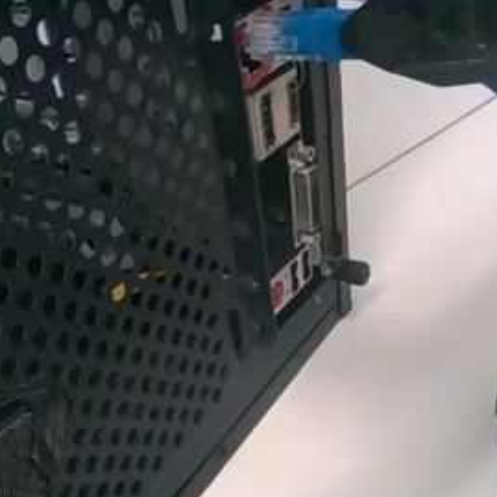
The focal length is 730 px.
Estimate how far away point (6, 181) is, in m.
0.146
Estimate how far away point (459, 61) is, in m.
0.152
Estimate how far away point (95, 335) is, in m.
0.179
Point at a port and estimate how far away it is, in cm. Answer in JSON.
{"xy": [274, 119], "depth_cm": 22.6}
